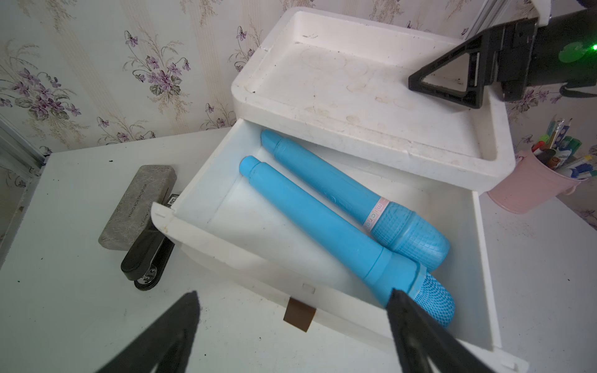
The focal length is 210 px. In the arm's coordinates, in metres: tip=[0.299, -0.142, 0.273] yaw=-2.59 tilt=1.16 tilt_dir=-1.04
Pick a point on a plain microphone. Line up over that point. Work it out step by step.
Plain microphone: pixel (317, 226)
Spot straight below the gripper: (289, 326)
Error right in the image ≈ 0.026 m
Error up in the image ≈ 0.076 m
Image right, in the arm's axes = (cos(yaw), sin(yaw)) = (cos(-2.59), sin(-2.59)) = (-0.852, -0.524)
Image up, in the arm's axes = (-sin(yaw), cos(yaw)) = (0.524, -0.852)
Move = error right · image right + error up · image up = 0.026 · (-0.852, -0.524) + 0.076 · (0.524, -0.852) = (0.018, -0.078) m
New position = tip + move = (0.299, -0.142) + (0.018, -0.078) = (0.317, -0.220) m
Distance to move = √(0.018² + (-0.078)²) = 0.080 m
Lined up to begin with (within 0.02 m)? 0.080 ≥ 0.02, so no
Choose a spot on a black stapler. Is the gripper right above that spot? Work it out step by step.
Black stapler: pixel (145, 258)
Spot straight below the gripper: (289, 326)
Error right in the image ≈ -0.204 m
Error up in the image ≈ 0.092 m
Image right, in the arm's axes = (cos(yaw), sin(yaw)) = (cos(-2.59), sin(-2.59)) = (-0.852, -0.524)
Image up, in the arm's axes = (-sin(yaw), cos(yaw)) = (0.524, -0.852)
Move = error right · image right + error up · image up = -0.204 · (-0.852, -0.524) + 0.092 · (0.524, -0.852) = (0.222, 0.029) m
New position = tip + move = (0.299, -0.142) + (0.222, 0.029) = (0.521, -0.113) m
Distance to move = √(0.222² + 0.029²) = 0.224 m
Lined up (within 0.02 m)? 0.224 ≥ 0.02, so no
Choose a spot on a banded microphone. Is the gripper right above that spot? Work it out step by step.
Banded microphone: pixel (339, 187)
Spot straight below the gripper: (289, 326)
Error right in the image ≈ 0.050 m
Error up in the image ≈ 0.116 m
Image right, in the arm's axes = (cos(yaw), sin(yaw)) = (cos(-2.59), sin(-2.59)) = (-0.852, -0.524)
Image up, in the arm's axes = (-sin(yaw), cos(yaw)) = (0.524, -0.852)
Move = error right · image right + error up · image up = 0.050 · (-0.852, -0.524) + 0.116 · (0.524, -0.852) = (0.018, -0.125) m
New position = tip + move = (0.299, -0.142) + (0.018, -0.125) = (0.317, -0.267) m
Distance to move = √(0.018² + (-0.125)²) = 0.126 m
Lined up (within 0.02 m)? 0.126 ≥ 0.02, so no
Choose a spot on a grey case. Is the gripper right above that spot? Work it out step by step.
Grey case: pixel (139, 207)
Spot straight below the gripper: (289, 326)
Error right in the image ≈ -0.262 m
Error up in the image ≈ 0.185 m
Image right, in the arm's axes = (cos(yaw), sin(yaw)) = (cos(-2.59), sin(-2.59)) = (-0.852, -0.524)
Image up, in the arm's axes = (-sin(yaw), cos(yaw)) = (0.524, -0.852)
Move = error right · image right + error up · image up = -0.262 · (-0.852, -0.524) + 0.185 · (0.524, -0.852) = (0.320, -0.020) m
New position = tip + move = (0.299, -0.142) + (0.320, -0.020) = (0.619, -0.162) m
Distance to move = √(0.320² + (-0.020)²) = 0.321 m
Lined up (within 0.02 m)? 0.321 ≥ 0.02, so no
